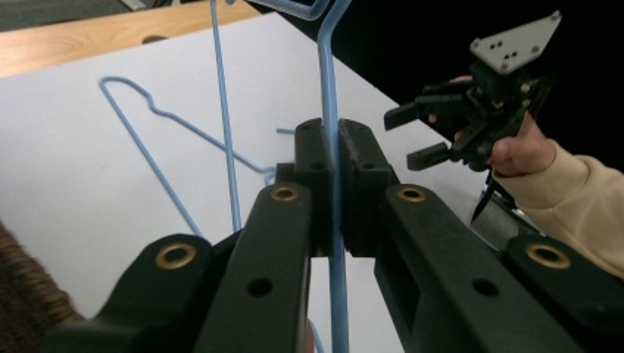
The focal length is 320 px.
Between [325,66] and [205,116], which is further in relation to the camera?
[205,116]

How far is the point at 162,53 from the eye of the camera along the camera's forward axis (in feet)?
1.417

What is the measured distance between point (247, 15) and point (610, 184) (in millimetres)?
621

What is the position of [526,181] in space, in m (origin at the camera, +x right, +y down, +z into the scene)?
(0.258, 0.006, 0.382)

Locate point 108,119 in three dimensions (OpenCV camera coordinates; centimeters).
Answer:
(-21.7, -6.1, 33.8)

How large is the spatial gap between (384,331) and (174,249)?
298mm

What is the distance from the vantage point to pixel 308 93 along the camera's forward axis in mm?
502

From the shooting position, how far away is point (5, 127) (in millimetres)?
293

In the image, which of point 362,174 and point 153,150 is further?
point 153,150

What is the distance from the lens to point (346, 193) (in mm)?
89

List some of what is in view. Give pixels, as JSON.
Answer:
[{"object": "held hanger", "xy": [328, 88]}]

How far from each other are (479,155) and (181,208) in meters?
0.290

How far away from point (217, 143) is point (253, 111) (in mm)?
83

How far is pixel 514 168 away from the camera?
378 mm

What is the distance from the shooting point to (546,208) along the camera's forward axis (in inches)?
15.40

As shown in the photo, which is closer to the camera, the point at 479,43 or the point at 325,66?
the point at 325,66

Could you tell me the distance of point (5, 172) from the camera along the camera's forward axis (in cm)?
26.8

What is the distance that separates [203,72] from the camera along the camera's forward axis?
44.0 cm
